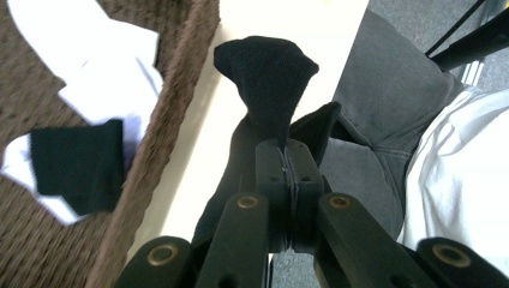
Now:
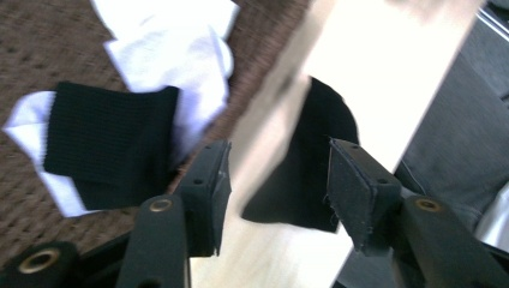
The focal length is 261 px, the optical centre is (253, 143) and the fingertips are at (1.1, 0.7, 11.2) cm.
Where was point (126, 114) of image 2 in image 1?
[87, 144]
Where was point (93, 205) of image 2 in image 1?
[82, 212]
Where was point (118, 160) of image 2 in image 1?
[90, 177]
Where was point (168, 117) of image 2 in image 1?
[118, 140]
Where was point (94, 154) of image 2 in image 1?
[72, 176]
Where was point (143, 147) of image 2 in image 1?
[103, 167]
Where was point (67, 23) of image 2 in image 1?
[22, 77]
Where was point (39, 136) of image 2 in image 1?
[28, 170]
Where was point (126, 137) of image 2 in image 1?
[92, 160]
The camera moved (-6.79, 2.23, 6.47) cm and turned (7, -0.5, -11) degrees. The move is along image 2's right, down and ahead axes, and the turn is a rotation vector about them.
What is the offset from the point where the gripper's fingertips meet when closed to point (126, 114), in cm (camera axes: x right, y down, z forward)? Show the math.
Match in image 1: (87, 144)
Lens distortion: small
Without the rotation = (87, 144) rotated by (-7, 0.5, 11) degrees = (90, 144)
Parallax in x = 90 − 126 = -36 px
Pixels from centre = 90 − 253 = -163 px
Depth = (focal length × move right − pixels from centre × move ahead) ÷ parallax = (261 × (-6.79) − (-163) × 6.47) ÷ (-36) = (-1772.19 − (-1054.61)) ÷ (-36) = -717.58 ÷ (-36) = 19.9 cm
Right of the camera = (x − centre x) × depth ÷ focal length = (126 − 253) × 19.9 ÷ 261 = -9.7 cm
Down from the camera = (y − centre y) × depth ÷ focal length = (114 − 143) × 19.9 ÷ 261 = -2.2 cm
Offset = (right, down, depth) − fingertips = (-9.7, -2.2, 19.9) − (1.1, 0.7, 11.2) = (-10.8, -2.9, 8.7) cm
Would closing now pinch that exact spot? no
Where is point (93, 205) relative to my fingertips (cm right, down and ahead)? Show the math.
Match in image 1: (82, 212)
Lens distortion: small
Without the rotation = (82, 212) rotated by (-7, 0.5, 11) degrees = (66, 211)
Parallax in x = 66 − 93 = -27 px
Pixels from centre = 66 − 253 = -187 px
Depth = (focal length × move right − pixels from centre × move ahead) ÷ parallax = (261 × (-6.79) − (-187) × 6.47) ÷ (-27) = (-1772.19 − (-1209.89)) ÷ (-27) = -562.3 ÷ (-27) = 20.8 cm
Right of the camera ≈ -13.0 cm
Down from the camera ≈ 5.0 cm
Offset = (right, down, depth) − fingertips = (-13.0, 5.0, 20.8) − (1.1, 0.7, 11.2) = (-14.1, 4.3, 9.6) cm
Would closing now pinch that exact spot? no
